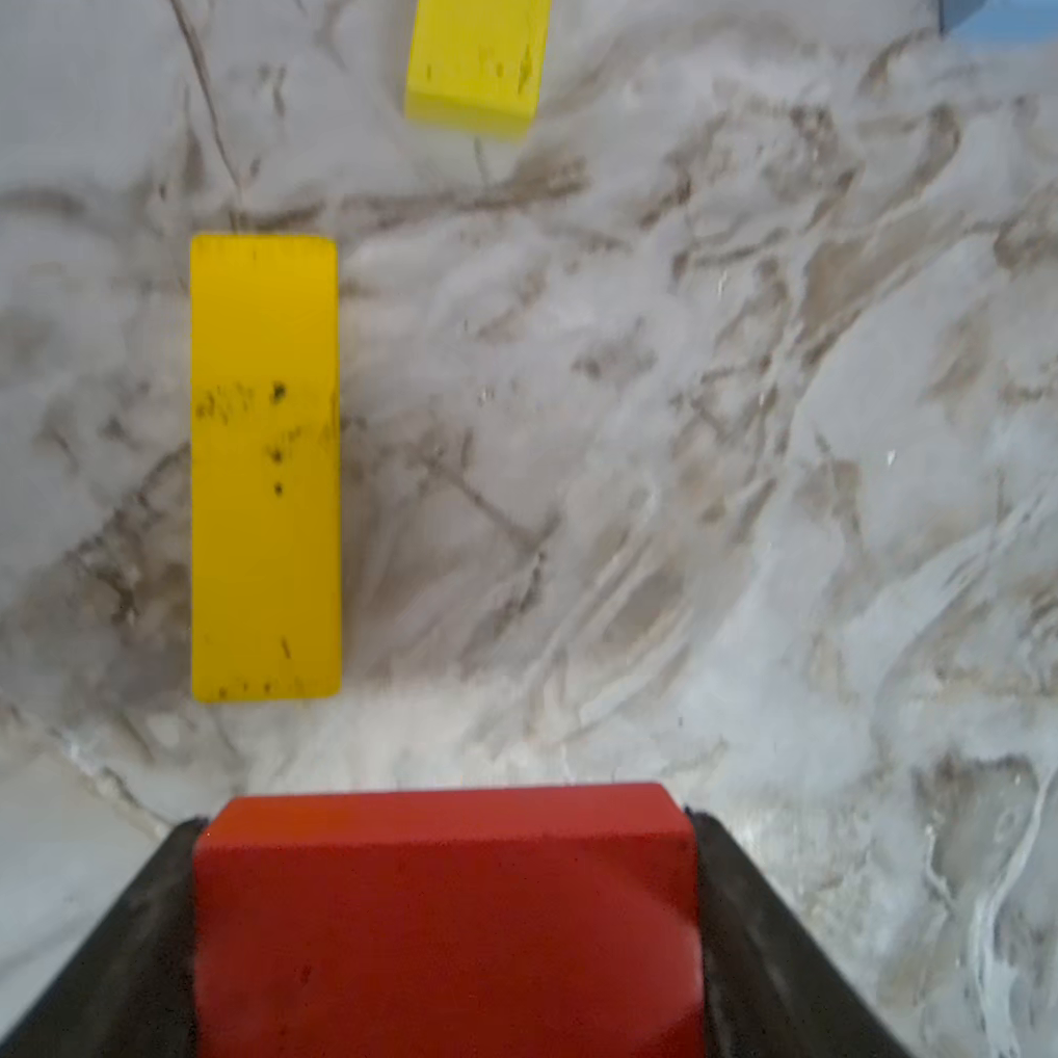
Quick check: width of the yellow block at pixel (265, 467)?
about 0.030 meters
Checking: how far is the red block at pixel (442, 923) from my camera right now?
about 0.079 meters
